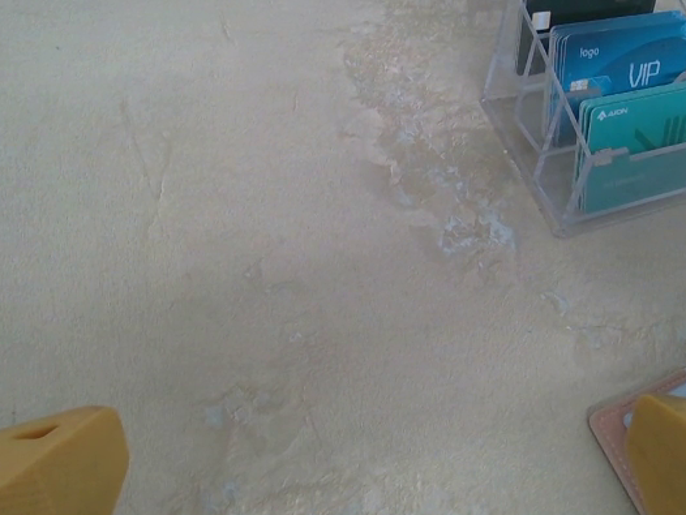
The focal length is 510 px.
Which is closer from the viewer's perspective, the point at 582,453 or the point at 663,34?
the point at 582,453

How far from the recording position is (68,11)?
0.932 ft

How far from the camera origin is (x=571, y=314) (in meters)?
0.24

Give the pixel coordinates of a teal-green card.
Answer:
(646, 123)

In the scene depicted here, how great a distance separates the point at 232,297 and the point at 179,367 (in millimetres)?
36

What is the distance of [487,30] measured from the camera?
320 mm

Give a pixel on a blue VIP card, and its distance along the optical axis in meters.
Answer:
(626, 51), 0.247 meters

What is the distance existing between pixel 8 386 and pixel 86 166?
0.10 meters

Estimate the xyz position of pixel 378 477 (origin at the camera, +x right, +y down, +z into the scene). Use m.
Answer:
(0.014, 0.087, 0.202)

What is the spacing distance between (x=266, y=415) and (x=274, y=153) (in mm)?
128

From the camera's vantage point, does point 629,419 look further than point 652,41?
No

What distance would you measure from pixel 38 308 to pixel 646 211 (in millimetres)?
304

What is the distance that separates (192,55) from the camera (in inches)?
11.07

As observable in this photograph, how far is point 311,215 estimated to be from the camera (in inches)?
9.75

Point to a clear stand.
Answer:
(528,149)

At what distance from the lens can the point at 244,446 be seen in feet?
0.66

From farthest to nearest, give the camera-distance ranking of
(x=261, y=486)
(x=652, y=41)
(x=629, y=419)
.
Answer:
1. (x=652, y=41)
2. (x=629, y=419)
3. (x=261, y=486)

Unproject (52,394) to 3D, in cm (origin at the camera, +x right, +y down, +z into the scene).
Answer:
(-11.2, 5.3, 20.2)

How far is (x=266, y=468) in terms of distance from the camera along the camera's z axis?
199mm

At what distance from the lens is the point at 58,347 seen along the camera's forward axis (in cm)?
20.9
